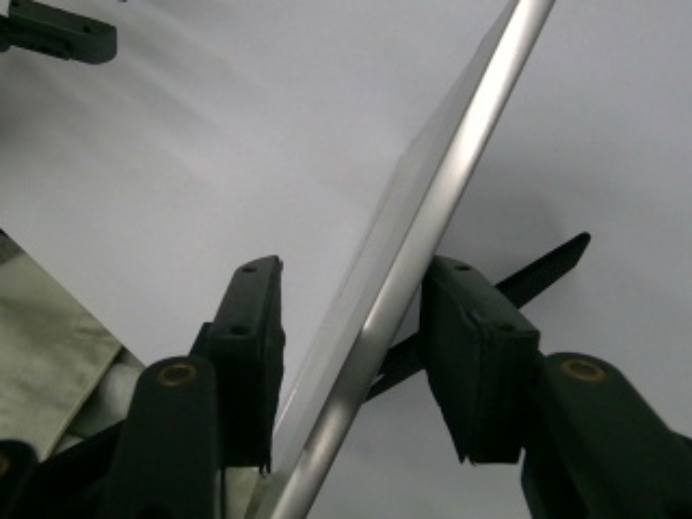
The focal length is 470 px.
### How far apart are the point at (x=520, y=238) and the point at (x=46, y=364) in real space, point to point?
The direct distance between the point at (x=520, y=238) and the point at (x=46, y=364) works out to 28.7 cm.

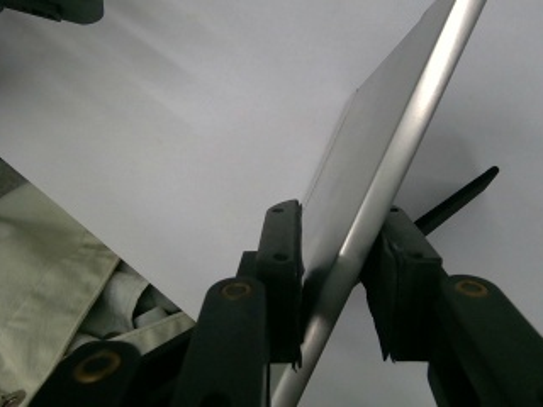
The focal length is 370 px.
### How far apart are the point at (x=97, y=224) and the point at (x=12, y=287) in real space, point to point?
The direct distance between the point at (x=97, y=224) and the point at (x=12, y=287) works out to 8.0 cm.

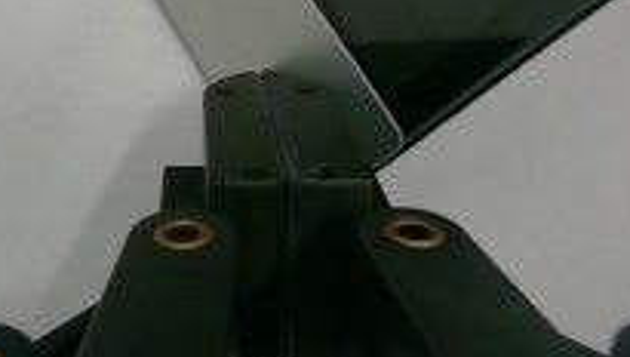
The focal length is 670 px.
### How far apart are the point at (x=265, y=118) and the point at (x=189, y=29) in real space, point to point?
The direct distance between the point at (x=265, y=118) and the point at (x=189, y=29) works out to 3.7 cm.

